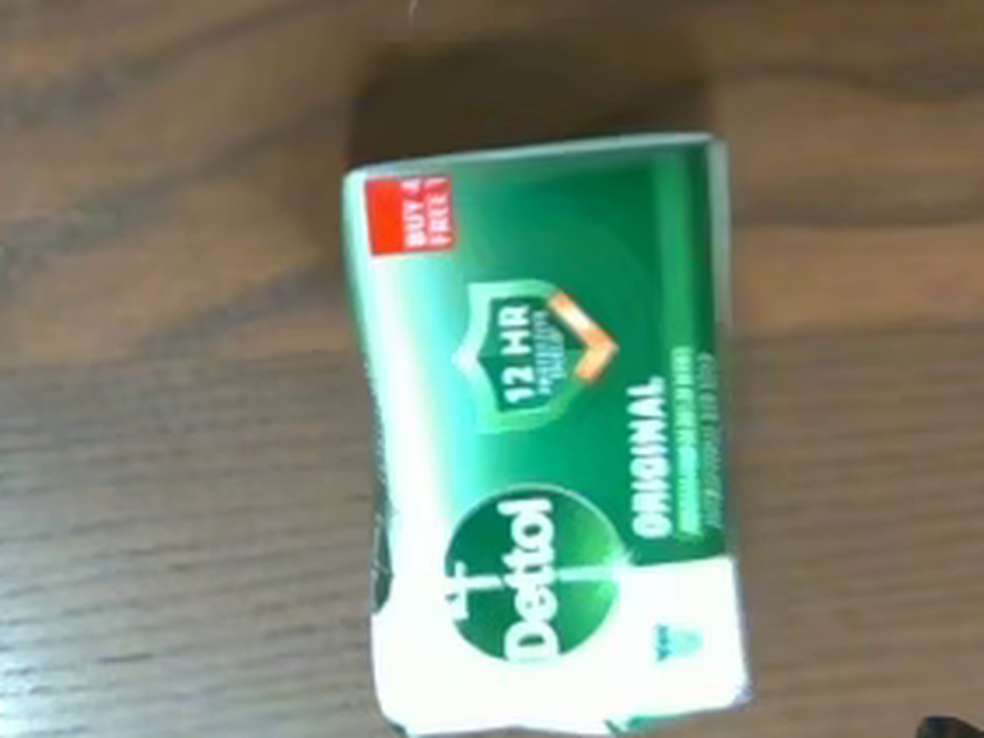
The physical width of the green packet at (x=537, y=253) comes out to 49 mm.
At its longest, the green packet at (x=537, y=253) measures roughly 88 mm.
